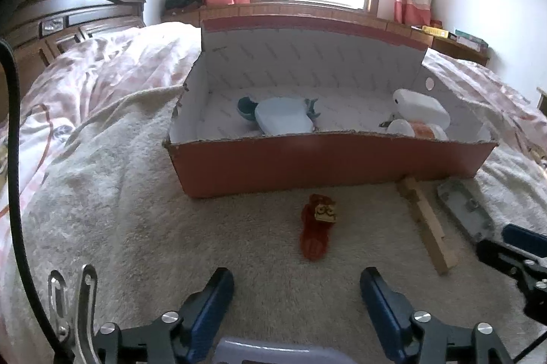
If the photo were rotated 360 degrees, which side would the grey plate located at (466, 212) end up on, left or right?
right
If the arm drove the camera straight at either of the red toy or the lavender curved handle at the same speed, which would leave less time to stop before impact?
the lavender curved handle
